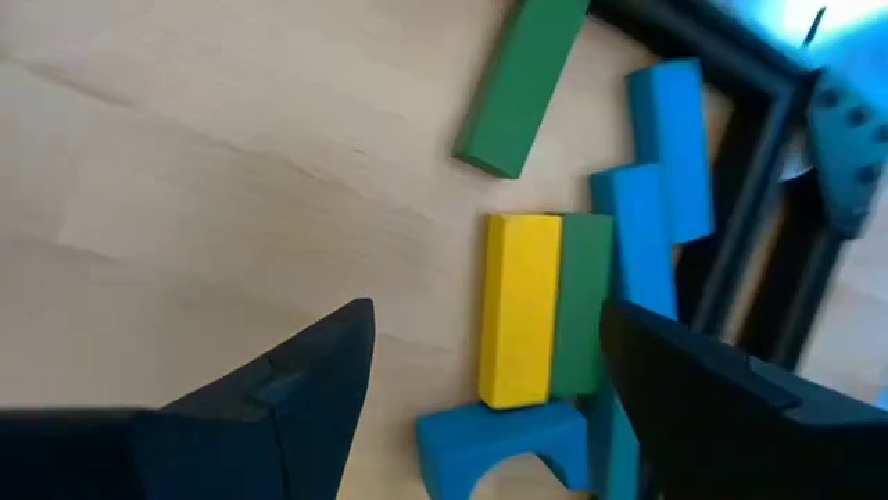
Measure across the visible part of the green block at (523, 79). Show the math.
Actual size ≈ 2.6 cm
Edges: (488, 65), (552, 92)
Size in pixels = √((552 - 488)² + (92 - 65)²) = 69 px
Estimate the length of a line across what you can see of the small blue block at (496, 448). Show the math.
Actual size ≈ 6.7 cm
Edges: (419, 455), (585, 442)
Size in pixels = √((585 - 419)² + (455 - 442)²) = 167 px
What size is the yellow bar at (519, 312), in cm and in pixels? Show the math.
Actual size ≈ 7.6 cm
Edges: (514, 407), (525, 215)
Size in pixels = √((525 - 514)² + (407 - 215)²) = 192 px
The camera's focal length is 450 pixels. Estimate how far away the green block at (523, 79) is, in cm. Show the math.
Depth = focal length × actual size / size in pixels = 450 × 2.6 / 69 = 17.0 cm
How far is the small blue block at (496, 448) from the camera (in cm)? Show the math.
Depth = focal length × actual size / size in pixels = 450 × 6.7 / 167 = 18.1 cm
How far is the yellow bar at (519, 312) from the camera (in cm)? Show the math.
Depth = focal length × actual size / size in pixels = 450 × 7.6 / 192 = 17.8 cm
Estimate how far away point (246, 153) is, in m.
0.15
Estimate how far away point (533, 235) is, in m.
0.17
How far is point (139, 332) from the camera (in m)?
0.15
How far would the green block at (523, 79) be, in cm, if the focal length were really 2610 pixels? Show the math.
Depth = focal length × actual size / size in pixels = 2610 × 2.6 / 69 = 98.3 cm
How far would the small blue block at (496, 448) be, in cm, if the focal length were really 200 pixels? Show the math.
Depth = focal length × actual size / size in pixels = 200 × 6.7 / 167 = 8.0 cm
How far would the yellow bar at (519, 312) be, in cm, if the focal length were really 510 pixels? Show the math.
Depth = focal length × actual size / size in pixels = 510 × 7.6 / 192 = 20.2 cm
